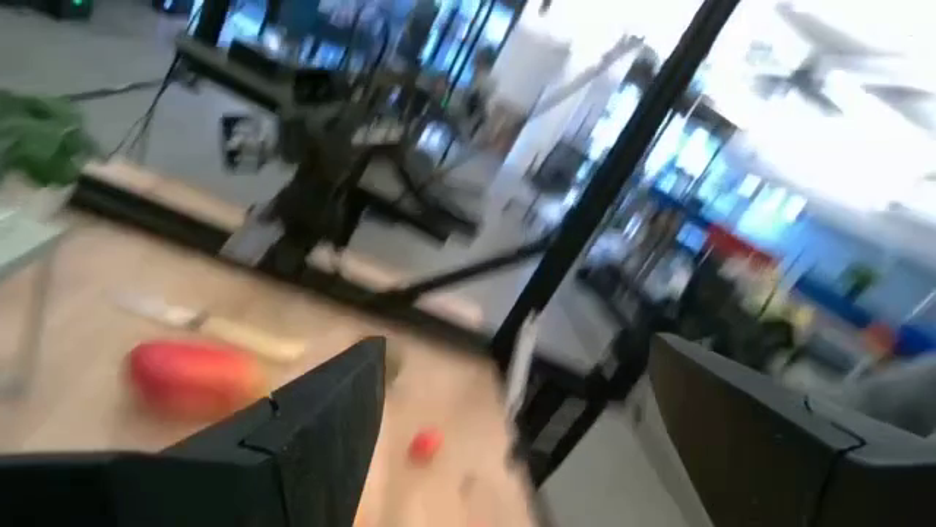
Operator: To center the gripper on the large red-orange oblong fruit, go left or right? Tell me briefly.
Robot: Hmm, left.
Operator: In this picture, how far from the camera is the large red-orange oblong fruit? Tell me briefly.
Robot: Estimated at 40.3 centimetres.
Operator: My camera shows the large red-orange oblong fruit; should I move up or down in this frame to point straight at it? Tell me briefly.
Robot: Down in the wrist-cam view.
